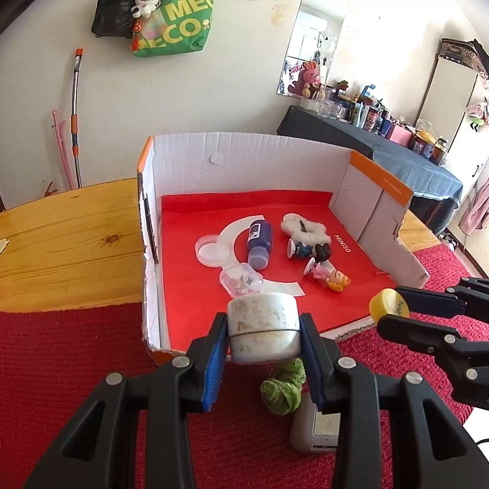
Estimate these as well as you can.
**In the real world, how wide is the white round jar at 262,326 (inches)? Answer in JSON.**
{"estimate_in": 1.3}

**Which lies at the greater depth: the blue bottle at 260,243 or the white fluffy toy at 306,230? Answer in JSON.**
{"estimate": "white fluffy toy"}

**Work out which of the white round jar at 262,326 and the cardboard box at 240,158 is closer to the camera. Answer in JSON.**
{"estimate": "white round jar"}

